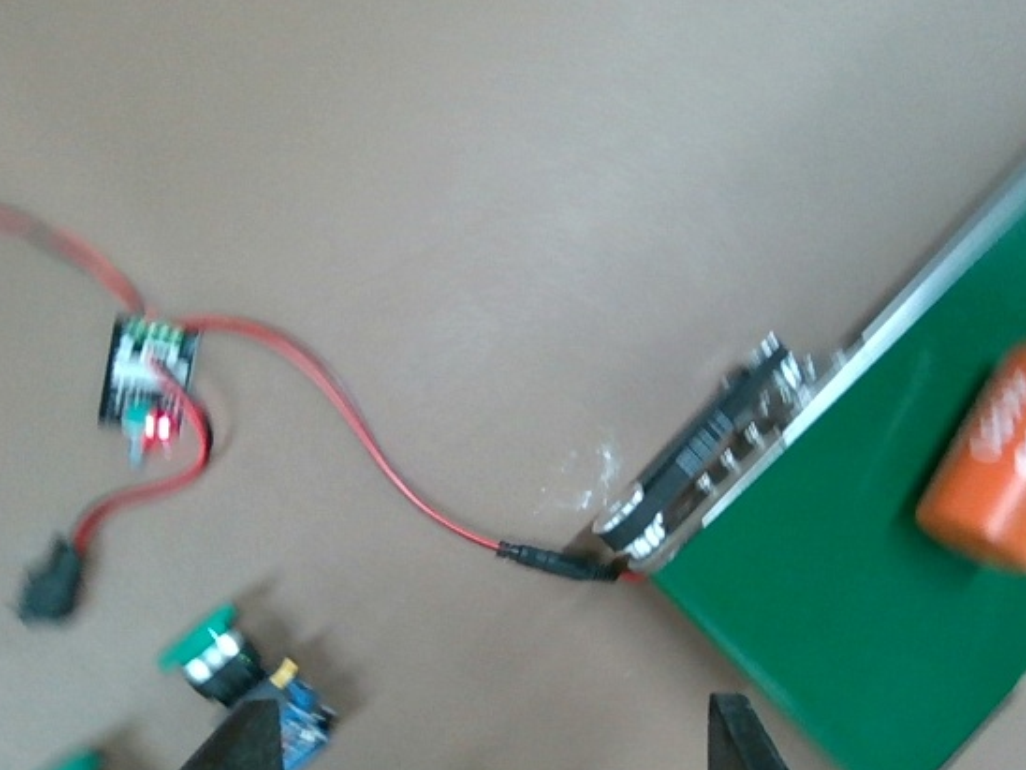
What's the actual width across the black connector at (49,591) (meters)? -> 0.023 meters
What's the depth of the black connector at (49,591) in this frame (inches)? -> 12.6 inches
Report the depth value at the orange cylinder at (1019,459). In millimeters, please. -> 280 millimeters
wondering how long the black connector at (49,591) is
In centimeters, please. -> 3.7 centimeters
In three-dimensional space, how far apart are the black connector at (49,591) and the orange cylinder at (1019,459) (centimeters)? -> 41.2 centimeters
